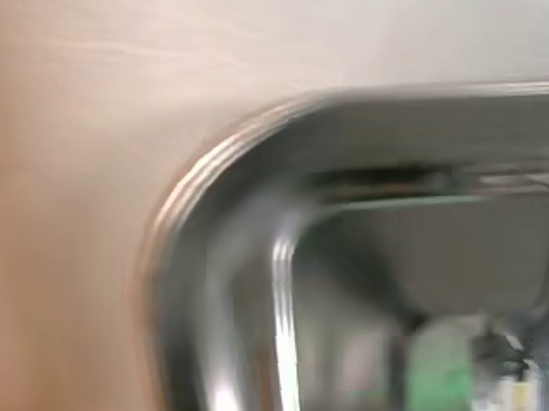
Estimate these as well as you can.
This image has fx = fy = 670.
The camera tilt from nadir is 18°.
